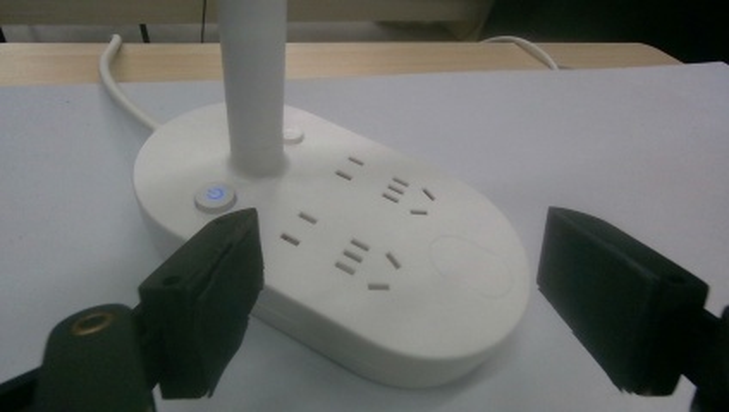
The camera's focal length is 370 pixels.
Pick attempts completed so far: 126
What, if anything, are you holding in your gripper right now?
My gripper isn't holding anything; its fingers are open.
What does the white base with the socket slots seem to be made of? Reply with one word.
Plastic
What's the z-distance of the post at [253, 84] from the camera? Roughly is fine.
Approximately 13cm
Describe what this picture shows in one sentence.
A white oval device with socket slots, a lit power button and an upright post sits on a pale surface, with dark gripper fingers in the foreground.
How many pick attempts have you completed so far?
I have completed 126 pick attempts so far.
